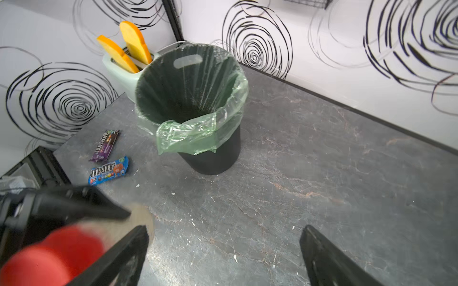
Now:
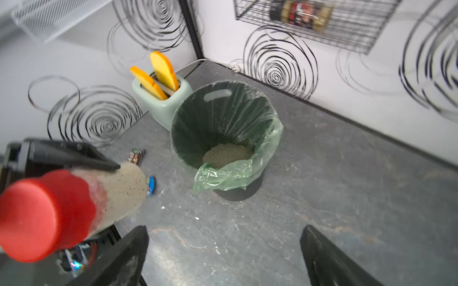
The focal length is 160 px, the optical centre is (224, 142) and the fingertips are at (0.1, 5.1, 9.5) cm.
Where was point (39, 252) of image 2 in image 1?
out of view
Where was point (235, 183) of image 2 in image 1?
[203, 143]
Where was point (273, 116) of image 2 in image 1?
[239, 72]
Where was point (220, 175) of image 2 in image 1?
[183, 129]
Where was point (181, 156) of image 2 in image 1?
[149, 120]
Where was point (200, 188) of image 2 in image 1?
[165, 146]
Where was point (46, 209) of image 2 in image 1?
out of view
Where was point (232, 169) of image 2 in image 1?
[195, 123]
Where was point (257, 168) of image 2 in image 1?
[221, 122]
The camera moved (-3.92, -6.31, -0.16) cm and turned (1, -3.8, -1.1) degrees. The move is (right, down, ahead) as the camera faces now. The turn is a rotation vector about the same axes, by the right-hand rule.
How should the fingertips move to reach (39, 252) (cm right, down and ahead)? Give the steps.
Same point in image 1: out of view, so can't triangulate
Depth ~ 12.1 cm
Right of the camera ~ -14.0 cm
Down from the camera ~ 7.8 cm
Offset = (right, down, depth) - fingertips = (-14.0, 7.8, 12.1) - (0.1, 5.1, 9.5) = (-14.1, 2.7, 2.6) cm
Would the fingertips close on that exact spot? no
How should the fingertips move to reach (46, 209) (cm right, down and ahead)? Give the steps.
Same point in image 1: out of view, so can't triangulate
Depth ~ 12.3 cm
Right of the camera ~ -13.7 cm
Down from the camera ~ 4.8 cm
Offset = (right, down, depth) - fingertips = (-13.7, 4.8, 12.3) - (0.1, 5.1, 9.5) = (-13.8, -0.3, 2.8) cm
Would the fingertips close on that exact spot? no
